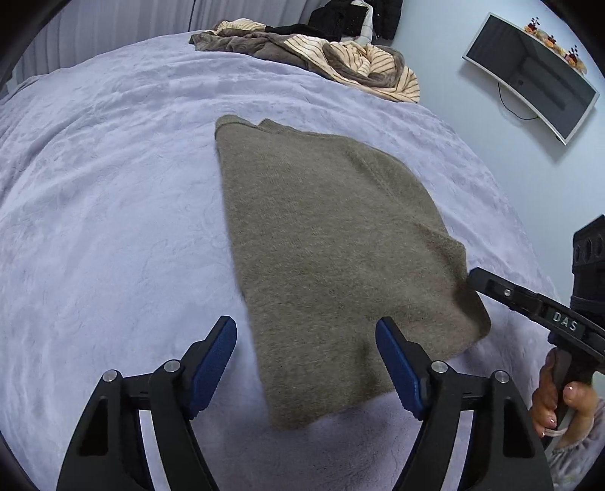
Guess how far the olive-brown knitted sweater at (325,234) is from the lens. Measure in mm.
The depth is 157 millimetres.

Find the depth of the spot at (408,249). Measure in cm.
I'd estimate 18.5 centimetres.

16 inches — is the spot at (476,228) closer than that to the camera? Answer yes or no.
yes

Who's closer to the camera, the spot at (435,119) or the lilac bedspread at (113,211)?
Looks like the lilac bedspread at (113,211).

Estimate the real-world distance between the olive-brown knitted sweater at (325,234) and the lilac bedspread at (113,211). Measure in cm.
~20.4 centimetres

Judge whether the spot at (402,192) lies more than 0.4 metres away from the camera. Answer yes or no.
no

